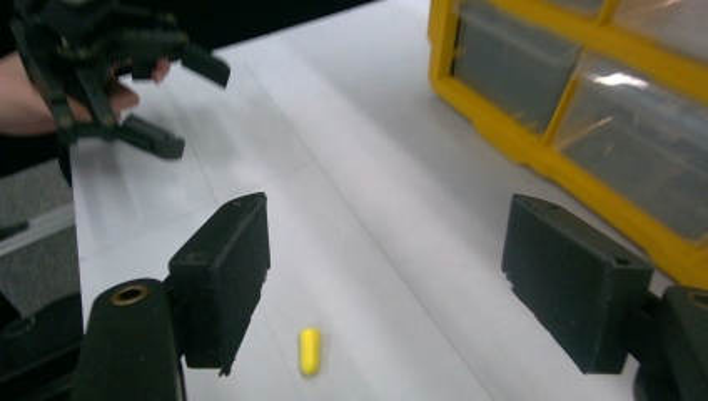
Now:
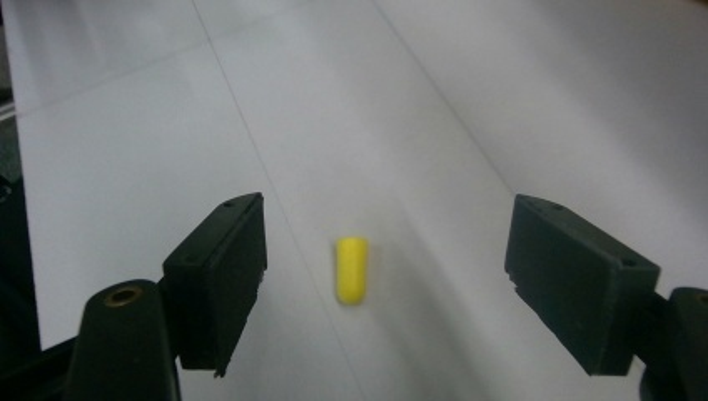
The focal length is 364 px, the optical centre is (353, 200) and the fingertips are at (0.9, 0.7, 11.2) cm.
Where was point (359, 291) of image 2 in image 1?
[316, 365]
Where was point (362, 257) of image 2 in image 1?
[316, 342]
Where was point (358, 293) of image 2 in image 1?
[314, 366]
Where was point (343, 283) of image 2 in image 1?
[304, 360]
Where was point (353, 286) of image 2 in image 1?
[311, 362]
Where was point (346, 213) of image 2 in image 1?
[306, 313]
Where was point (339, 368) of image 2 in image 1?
out of view
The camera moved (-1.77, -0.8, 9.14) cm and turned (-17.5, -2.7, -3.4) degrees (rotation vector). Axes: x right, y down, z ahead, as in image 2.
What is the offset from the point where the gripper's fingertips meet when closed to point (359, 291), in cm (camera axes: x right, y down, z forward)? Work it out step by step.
Same point in image 1: (316, 365)
Lens distortion: small
Corrected for the turn = (316, 365) rotated by (17.5, 2.7, 3.4) degrees = (330, 242)
Shift in y = 242 - 291 = -49 px
Pixels from centre = 242 - 200 = 42 px
Depth = (focal length · move down - pixels from centre · move ahead) / shift = (364 · (-0.8) - 42 · 9.14) / (-49) = (-291.2 - 383.88) / (-49) = -675.08 / (-49) = 13.8 cm
Right of the camera = (x - centre x) · depth / focal length = (359 - 353) · 13.8 / 364 = 0.2 cm
Down from the camera = (y - centre y) · depth / focal length = (291 - 200) · 13.8 / 364 = 3.4 cm
Offset = (right, down, depth) - fingertips = (0.2, 3.4, 13.8) - (0.9, 0.7, 11.2) = (-0.7, 2.7, 2.6) cm
Is that point where the fingertips would close? no
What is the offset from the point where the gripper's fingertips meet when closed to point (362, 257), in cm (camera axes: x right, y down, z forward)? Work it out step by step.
Same point in image 1: (316, 342)
Lens distortion: small
Corrected for the turn = (316, 342) rotated by (17.5, 2.7, 3.4) degrees = (331, 222)
Shift in y = 222 - 257 = -35 px
Pixels from centre = 222 - 200 = 22 px
Depth = (focal length · move down - pixels from centre · move ahead) / shift = (364 · (-0.8) - 22 · 9.14) / (-35) = (-291.2 - 201.08) / (-35) = -492.28 / (-35) = 14.1 cm
Right of the camera = (x - centre x) · depth / focal length = (362 - 353) · 14.1 / 364 = 0.3 cm
Down from the camera = (y - centre y) · depth / focal length = (257 - 200) · 14.1 / 364 = 2.2 cm
Offset = (right, down, depth) - fingertips = (0.3, 2.2, 14.1) - (0.9, 0.7, 11.2) = (-0.6, 1.5, 2.9) cm
Is that point where the fingertips would close? no
